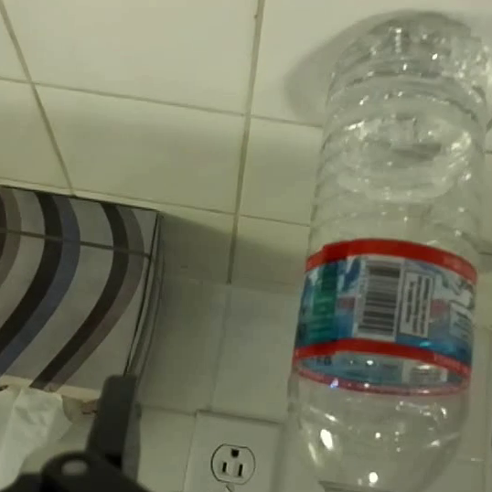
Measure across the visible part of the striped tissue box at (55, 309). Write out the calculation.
True size ≈ 13.1 cm
Endpoints: (42, 388), (75, 198)
Apparent size = sqrt((75 - 42)^2 + (388 - 198)^2) = 193 px
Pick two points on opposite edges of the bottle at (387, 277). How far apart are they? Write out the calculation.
True size ≈ 5.8 cm
Endpoints: (306, 270), (475, 286)
Apparent size = sqrt((475 - 306)^2 + (286 - 270)^2) = 170 px
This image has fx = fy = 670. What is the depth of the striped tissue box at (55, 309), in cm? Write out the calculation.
Distance = focal length * true size / apparent size = 670 * 13.1 / 193 = 45.5 cm
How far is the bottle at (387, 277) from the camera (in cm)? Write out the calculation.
Distance = focal length * true size / apparent size = 670 * 5.8 / 170 = 22.9 cm
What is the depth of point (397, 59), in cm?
26.4
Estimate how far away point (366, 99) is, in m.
0.261
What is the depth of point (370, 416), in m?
0.218
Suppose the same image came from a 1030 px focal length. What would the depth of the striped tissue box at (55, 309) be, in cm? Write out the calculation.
Distance = focal length * true size / apparent size = 1030 * 13.1 / 193 = 69.9 cm
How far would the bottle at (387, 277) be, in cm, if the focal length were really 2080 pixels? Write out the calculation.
Distance = focal length * true size / apparent size = 2080 * 5.8 / 170 = 71.0 cm
